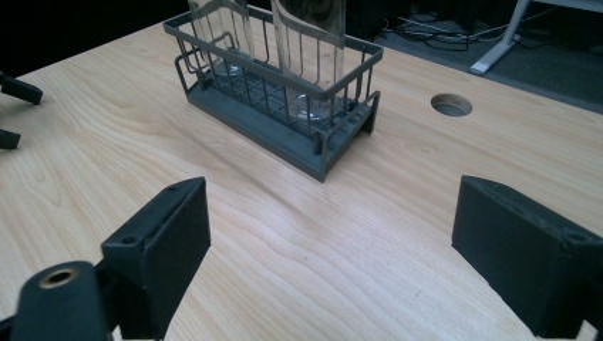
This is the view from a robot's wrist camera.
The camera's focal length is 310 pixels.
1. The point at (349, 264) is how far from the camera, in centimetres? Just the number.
24.9
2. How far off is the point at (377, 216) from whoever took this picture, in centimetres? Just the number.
27.9
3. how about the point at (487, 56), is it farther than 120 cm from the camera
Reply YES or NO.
YES
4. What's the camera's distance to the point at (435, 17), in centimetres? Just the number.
203.5
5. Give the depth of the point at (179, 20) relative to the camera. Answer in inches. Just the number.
13.9
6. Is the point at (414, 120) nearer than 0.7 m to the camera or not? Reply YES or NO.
YES
